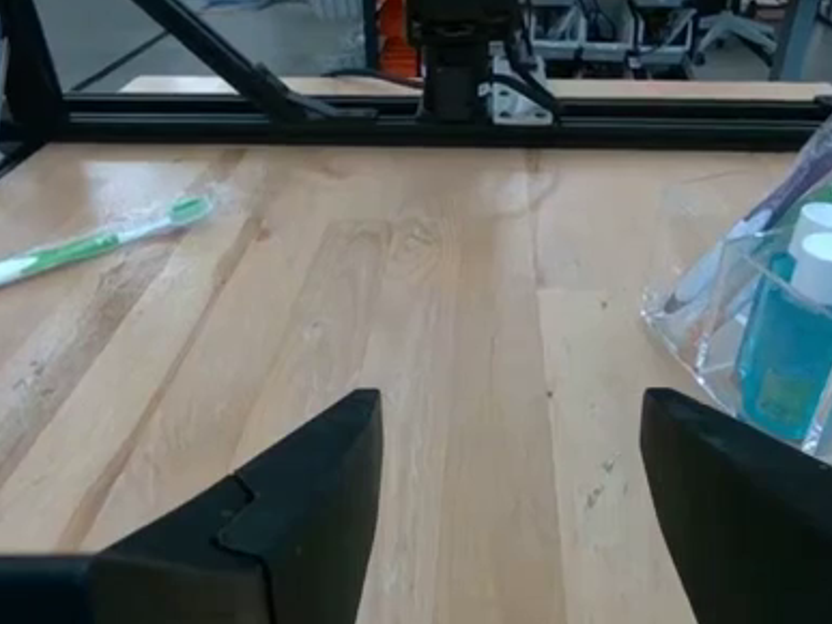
The Euclidean distance from the gripper fingertips to the toothbrush @ column 13, row 270 is 420mm.
